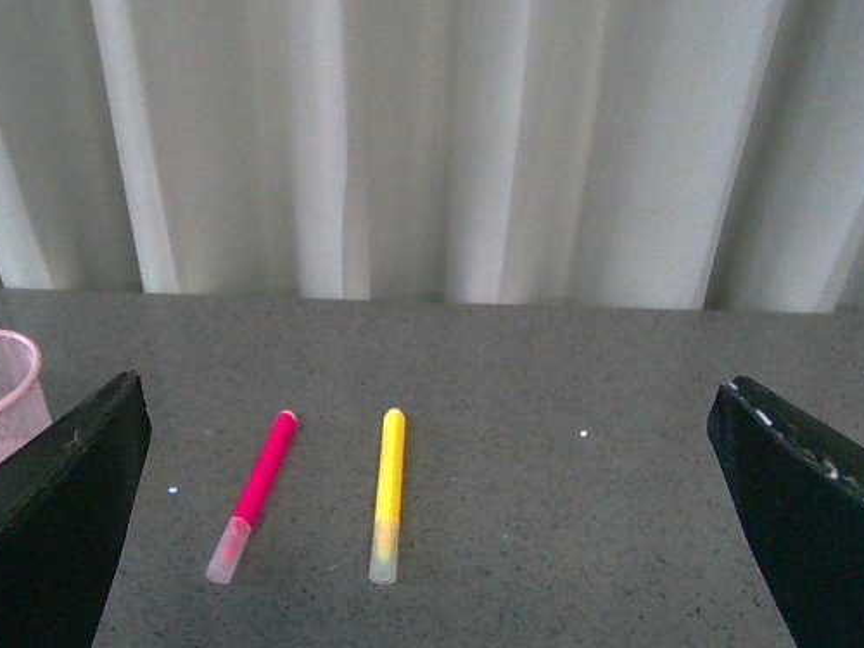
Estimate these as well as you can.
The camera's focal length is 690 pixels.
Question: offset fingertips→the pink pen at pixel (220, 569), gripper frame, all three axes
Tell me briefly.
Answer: Head 91 mm left, 293 mm down and 172 mm forward.

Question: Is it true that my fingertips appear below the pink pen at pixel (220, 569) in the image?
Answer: No.

